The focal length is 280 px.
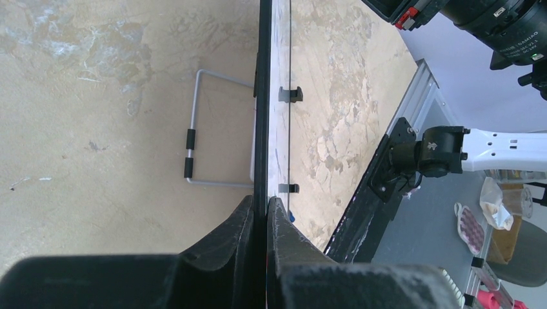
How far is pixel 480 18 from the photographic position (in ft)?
0.740

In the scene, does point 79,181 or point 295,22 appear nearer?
point 79,181

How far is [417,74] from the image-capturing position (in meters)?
0.699

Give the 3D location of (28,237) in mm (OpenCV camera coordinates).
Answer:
(-243, 78, 267)

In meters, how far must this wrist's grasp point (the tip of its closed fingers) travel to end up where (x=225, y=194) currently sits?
0.248

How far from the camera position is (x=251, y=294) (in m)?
0.100

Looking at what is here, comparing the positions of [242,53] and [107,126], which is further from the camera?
[242,53]

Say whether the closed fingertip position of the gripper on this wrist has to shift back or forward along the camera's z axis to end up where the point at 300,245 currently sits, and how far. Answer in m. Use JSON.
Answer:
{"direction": "back", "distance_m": 0.065}

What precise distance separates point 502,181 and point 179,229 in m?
0.973

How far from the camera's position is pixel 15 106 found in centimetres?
26.7

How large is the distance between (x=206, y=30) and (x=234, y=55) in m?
0.051

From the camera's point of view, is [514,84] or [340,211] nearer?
[340,211]

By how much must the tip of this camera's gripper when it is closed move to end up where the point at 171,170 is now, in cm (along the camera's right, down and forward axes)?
(-12.5, -0.7, 19.9)

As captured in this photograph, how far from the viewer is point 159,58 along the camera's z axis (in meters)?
0.347

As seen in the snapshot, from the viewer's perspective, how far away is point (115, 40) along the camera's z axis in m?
0.320

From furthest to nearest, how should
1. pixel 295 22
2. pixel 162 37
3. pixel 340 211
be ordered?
pixel 340 211
pixel 295 22
pixel 162 37

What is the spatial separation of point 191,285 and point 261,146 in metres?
0.089

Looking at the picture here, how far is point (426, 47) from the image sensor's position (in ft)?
2.236

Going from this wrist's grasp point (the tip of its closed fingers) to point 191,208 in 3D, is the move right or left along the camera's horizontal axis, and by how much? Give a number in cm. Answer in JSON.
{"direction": "left", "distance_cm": 10.3}

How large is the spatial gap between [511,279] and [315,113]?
4.275ft

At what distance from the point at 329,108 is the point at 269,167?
1.344 feet

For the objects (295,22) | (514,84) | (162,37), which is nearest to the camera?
(162,37)

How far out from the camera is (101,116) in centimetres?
30.8

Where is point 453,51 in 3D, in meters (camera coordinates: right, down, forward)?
(0.422, -0.254, 0.660)

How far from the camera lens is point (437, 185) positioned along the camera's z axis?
70.7 cm

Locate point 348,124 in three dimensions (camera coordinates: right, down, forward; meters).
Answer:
(0.139, -0.064, 0.543)

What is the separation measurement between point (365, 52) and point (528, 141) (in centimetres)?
32.7
